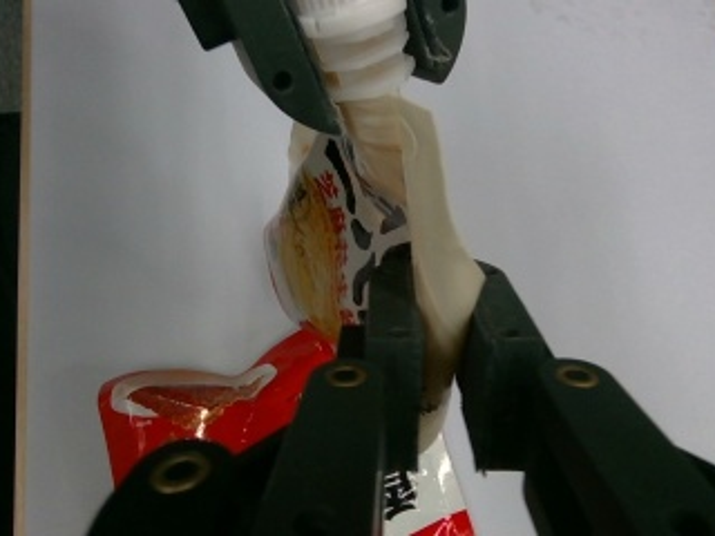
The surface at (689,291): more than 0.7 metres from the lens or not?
No
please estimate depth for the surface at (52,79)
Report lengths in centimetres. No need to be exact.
27
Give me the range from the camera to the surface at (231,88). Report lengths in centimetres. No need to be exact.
29
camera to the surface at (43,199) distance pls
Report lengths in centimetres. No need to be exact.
25
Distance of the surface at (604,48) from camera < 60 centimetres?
Yes
